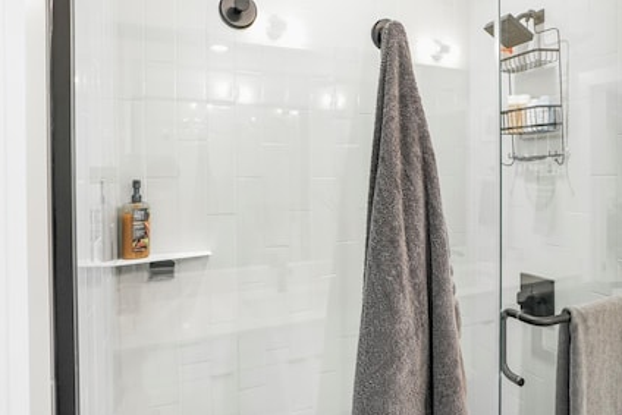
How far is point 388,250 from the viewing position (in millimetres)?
837

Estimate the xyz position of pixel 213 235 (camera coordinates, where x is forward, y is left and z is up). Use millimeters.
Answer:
(1045, 214, -60)

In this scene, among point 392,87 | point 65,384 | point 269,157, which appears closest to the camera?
point 65,384

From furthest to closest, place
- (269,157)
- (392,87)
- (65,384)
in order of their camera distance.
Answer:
(269,157) → (392,87) → (65,384)

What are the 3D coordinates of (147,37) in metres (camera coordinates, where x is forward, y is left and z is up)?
(0.97, 0.34, 0.36)

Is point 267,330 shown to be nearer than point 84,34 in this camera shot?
No

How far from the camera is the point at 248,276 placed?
3.52 feet

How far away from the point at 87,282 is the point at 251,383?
0.58m

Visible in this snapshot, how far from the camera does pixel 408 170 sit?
0.85 m

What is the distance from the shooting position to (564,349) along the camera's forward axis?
93 centimetres

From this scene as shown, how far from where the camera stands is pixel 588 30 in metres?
1.01

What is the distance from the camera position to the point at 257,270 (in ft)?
3.52

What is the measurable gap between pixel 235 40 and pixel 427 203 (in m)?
0.56

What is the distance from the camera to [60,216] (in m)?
0.54

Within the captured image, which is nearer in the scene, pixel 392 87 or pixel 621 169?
pixel 392 87

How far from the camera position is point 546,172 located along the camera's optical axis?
3.29ft

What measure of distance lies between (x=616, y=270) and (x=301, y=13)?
3.26 ft

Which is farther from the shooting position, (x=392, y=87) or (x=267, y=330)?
(x=267, y=330)

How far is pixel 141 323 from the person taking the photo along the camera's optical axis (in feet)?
3.35

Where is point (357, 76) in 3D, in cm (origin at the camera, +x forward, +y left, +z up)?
(102, -11, 30)

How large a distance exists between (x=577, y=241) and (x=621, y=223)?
5.8 inches

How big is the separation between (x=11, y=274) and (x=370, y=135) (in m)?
0.72

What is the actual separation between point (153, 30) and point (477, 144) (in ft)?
2.46
